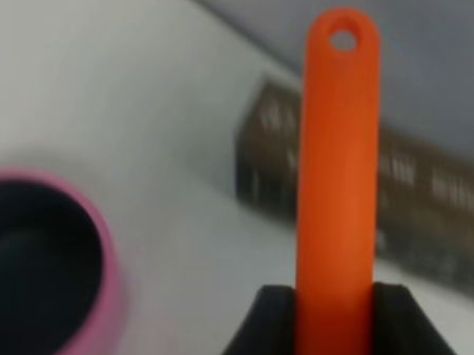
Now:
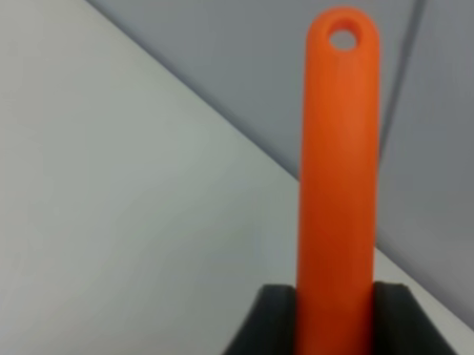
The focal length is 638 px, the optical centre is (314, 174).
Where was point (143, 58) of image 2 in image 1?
out of view
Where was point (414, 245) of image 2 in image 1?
out of view
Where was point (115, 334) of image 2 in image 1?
out of view
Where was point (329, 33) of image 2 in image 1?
moved
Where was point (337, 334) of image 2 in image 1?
moved
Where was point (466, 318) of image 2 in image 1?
[210, 13]
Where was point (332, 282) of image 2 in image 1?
moved
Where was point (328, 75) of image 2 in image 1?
moved
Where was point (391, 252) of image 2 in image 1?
out of view
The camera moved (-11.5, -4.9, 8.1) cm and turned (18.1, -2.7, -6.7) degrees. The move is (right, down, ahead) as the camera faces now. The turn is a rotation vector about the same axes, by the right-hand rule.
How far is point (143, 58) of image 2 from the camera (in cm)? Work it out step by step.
In image 1: out of view, so can't triangulate
Estimated depth: about 42.3 cm
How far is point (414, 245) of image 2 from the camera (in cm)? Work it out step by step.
In image 1: out of view, so can't triangulate
Estimated depth: about 31.8 cm
